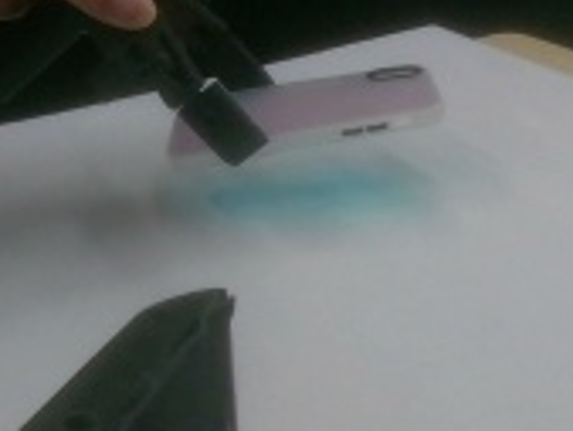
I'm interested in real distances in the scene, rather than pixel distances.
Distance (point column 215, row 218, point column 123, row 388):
0.351 meters
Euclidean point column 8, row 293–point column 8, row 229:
0.069 meters
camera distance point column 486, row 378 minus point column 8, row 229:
-0.160 meters
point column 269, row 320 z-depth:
0.334 meters
